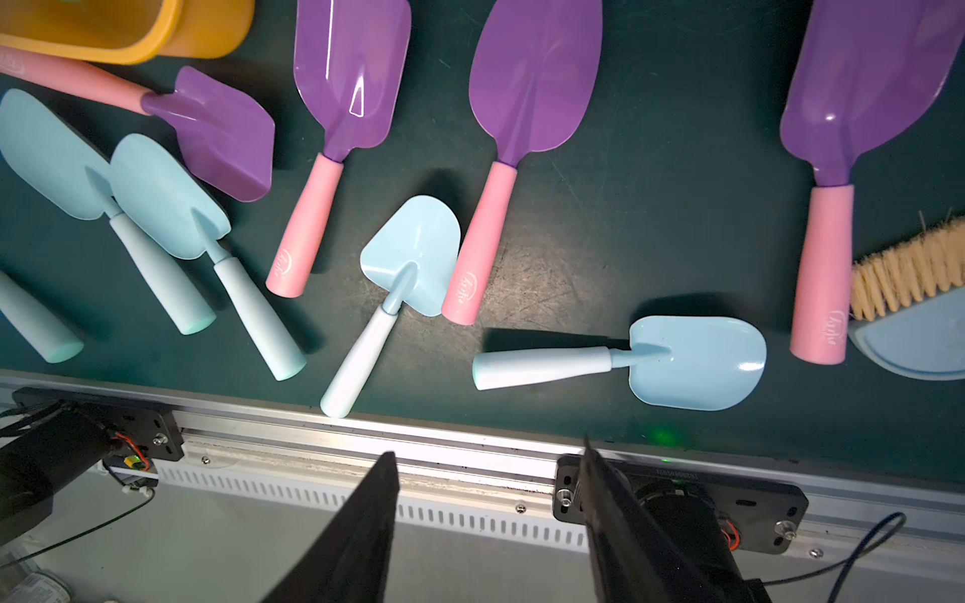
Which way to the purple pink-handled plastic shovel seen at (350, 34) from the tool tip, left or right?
left
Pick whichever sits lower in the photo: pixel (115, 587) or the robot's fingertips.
pixel (115, 587)
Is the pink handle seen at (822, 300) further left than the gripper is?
nope
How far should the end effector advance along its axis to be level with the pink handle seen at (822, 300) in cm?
11.6 centimeters
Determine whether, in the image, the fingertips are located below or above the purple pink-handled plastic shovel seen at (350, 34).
below
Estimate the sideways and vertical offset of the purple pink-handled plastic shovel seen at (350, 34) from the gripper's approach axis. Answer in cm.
8.0 centimeters to the left / 12.3 centimeters up
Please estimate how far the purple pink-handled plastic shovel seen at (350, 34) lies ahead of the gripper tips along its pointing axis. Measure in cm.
17.7 centimeters
